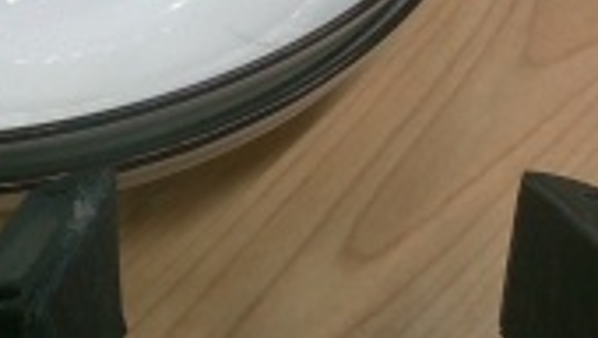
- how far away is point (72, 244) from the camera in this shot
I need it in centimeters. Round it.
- 7 cm
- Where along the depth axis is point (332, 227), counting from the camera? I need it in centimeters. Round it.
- 13 cm
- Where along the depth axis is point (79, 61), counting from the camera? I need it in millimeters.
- 138 mm
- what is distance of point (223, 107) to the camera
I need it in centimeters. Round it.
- 10 cm
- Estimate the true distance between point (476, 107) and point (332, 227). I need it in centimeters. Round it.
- 4 cm
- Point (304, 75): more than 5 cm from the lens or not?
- yes
